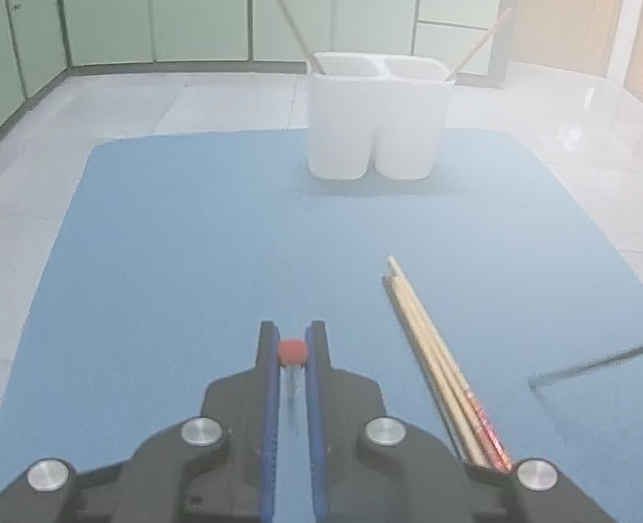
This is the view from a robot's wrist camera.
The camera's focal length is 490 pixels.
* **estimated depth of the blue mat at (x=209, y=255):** 42.9 centimeters
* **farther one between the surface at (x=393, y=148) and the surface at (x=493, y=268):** the surface at (x=393, y=148)
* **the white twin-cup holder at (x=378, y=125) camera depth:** 49.7 centimeters
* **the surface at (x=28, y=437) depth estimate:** 27.9 centimeters
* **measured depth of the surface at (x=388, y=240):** 46.1 centimeters
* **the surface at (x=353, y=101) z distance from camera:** 46.5 centimeters
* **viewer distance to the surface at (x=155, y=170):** 53.0 centimeters
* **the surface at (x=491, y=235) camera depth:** 47.5 centimeters
